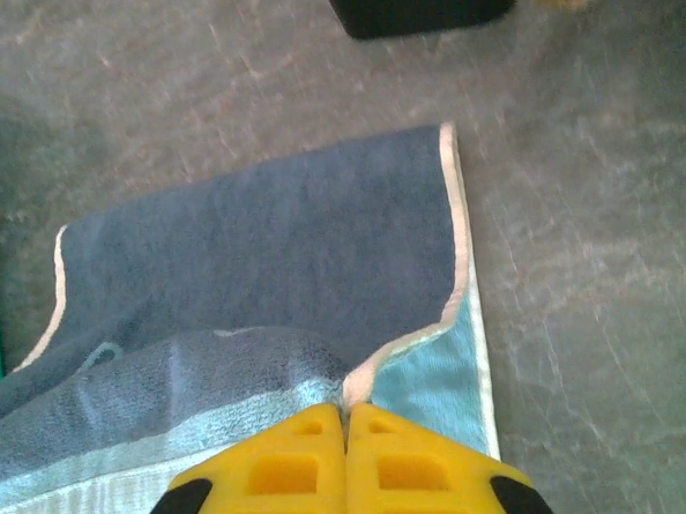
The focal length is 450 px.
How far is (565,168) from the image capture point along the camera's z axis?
0.685 feet

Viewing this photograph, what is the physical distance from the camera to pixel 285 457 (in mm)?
71

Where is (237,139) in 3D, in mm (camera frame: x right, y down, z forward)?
(-67, -74, 285)

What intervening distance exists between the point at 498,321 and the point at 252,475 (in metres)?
0.166

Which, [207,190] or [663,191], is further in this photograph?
[207,190]

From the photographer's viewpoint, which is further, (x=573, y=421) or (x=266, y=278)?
(x=266, y=278)

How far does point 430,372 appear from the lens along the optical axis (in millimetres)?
200

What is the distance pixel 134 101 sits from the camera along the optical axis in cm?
32.6

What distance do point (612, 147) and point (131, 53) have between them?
0.328 m

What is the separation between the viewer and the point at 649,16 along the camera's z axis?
0.205 m

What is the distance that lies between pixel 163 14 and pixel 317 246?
22.6 cm

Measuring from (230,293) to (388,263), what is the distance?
0.095m

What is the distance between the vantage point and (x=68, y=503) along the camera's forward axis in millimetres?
159

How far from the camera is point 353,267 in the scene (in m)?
0.234

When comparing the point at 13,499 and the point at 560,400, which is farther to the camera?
the point at 560,400

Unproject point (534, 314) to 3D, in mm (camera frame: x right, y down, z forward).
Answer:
(87, 26, 204)

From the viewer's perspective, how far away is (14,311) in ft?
1.108

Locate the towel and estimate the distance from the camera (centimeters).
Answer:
(262,250), 25.7 centimeters
